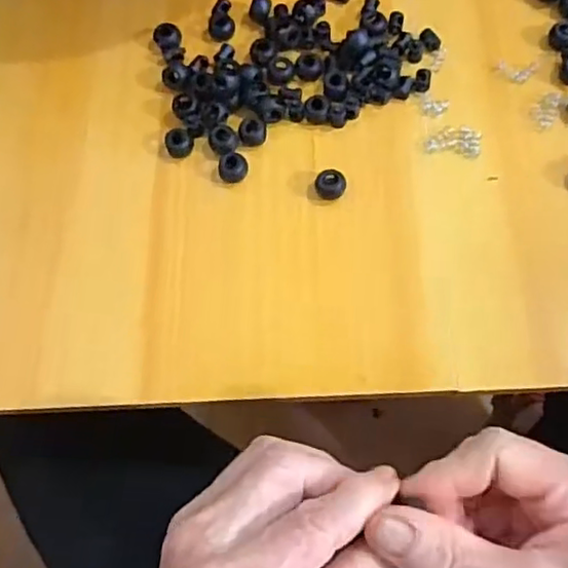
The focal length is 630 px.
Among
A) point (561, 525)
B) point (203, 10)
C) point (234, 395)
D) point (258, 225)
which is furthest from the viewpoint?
point (203, 10)

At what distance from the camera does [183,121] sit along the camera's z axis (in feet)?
1.273

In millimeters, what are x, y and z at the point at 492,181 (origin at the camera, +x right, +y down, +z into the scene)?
(123, -61, 365)

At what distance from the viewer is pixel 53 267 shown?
373 mm

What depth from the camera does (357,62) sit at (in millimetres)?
393

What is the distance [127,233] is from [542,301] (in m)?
0.240

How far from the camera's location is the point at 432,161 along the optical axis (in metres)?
0.372

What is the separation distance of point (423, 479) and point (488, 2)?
320 mm

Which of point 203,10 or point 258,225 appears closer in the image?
point 258,225

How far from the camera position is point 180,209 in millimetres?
379

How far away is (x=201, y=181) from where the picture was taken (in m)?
0.385

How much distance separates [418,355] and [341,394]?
0.046 metres

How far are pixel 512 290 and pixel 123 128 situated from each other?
10.09 inches

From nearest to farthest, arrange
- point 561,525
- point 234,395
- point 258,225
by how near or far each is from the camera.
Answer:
point 561,525 < point 234,395 < point 258,225

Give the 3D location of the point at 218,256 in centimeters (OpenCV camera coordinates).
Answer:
(-3.7, -1.6, 36.6)

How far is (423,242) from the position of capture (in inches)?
13.96

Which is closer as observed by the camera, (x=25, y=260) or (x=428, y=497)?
(x=428, y=497)

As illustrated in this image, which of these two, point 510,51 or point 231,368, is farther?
point 510,51

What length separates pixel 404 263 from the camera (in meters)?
0.351

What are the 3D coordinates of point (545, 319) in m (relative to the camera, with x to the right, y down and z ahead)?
(0.143, 0.019, 0.338)

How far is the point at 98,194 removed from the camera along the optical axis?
15.31 inches

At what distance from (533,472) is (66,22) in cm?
39.9
